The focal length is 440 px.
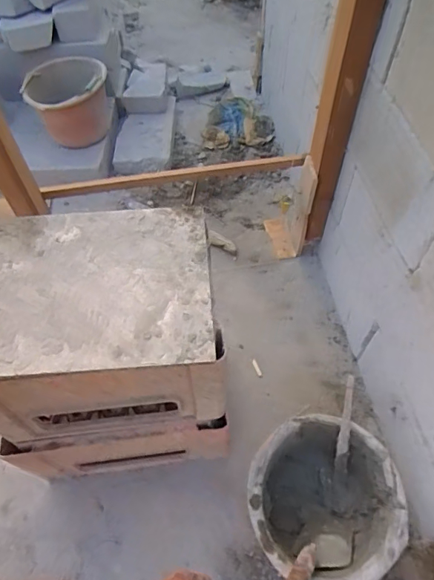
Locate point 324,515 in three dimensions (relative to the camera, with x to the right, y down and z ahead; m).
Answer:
(0.226, 0.474, 0.943)

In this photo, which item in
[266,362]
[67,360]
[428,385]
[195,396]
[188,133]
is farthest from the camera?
[188,133]

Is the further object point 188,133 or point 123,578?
point 188,133

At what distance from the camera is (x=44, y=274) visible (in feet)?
2.25

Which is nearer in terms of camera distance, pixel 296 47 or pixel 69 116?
pixel 296 47

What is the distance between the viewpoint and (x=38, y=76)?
4.832ft

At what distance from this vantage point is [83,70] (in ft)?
4.82

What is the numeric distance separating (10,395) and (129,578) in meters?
0.56

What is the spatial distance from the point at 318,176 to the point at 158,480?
0.84 m

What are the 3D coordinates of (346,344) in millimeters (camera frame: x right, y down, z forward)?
(352, 149, 1207)

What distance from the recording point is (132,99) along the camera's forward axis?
5.512 feet

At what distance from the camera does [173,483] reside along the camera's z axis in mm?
1035

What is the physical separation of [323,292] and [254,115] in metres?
0.83

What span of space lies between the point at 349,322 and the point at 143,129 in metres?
1.03

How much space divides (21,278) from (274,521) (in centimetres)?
72.0

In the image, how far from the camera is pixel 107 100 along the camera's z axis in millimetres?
1674

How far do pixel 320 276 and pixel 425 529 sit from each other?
67.3 cm

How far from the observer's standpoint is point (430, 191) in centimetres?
72.3

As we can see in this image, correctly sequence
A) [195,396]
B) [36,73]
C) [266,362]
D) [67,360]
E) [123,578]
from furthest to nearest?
[36,73], [266,362], [123,578], [195,396], [67,360]

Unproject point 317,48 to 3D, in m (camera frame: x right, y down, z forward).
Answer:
(0.267, -0.644, 1.165)

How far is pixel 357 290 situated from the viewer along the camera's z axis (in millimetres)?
1132

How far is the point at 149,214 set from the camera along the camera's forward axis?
75.9 cm

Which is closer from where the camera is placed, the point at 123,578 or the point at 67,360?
the point at 67,360
